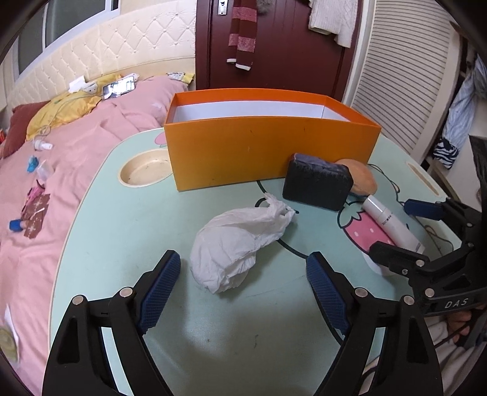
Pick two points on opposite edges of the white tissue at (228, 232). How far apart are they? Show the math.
True size ≈ 3.3 cm
Endpoints: (213, 218), (255, 255)
Size in the image = sqrt((255 - 213)^2 + (255 - 218)^2) = 56 px
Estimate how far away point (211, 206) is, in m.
0.16
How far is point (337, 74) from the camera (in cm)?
72.7
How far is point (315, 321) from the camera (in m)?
0.09
